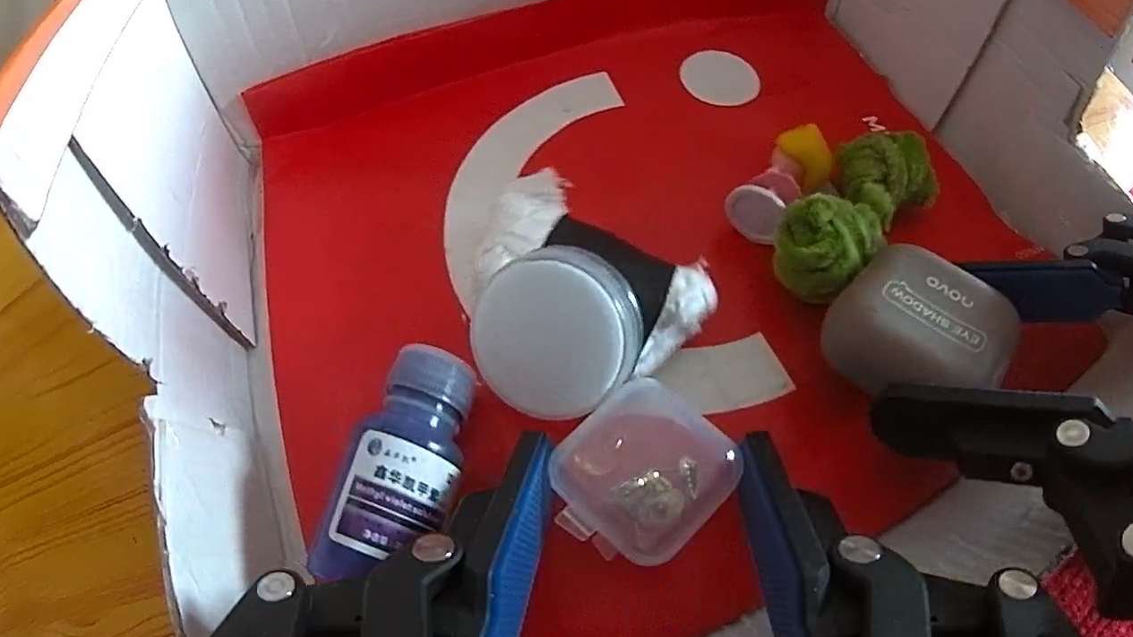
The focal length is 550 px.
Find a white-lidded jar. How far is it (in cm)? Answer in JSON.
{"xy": [556, 326], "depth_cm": 12.0}
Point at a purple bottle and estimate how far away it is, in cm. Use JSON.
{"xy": [402, 463], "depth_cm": 10.0}
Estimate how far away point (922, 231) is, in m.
0.176
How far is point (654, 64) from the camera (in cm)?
20.6
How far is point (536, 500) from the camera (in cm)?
10.0
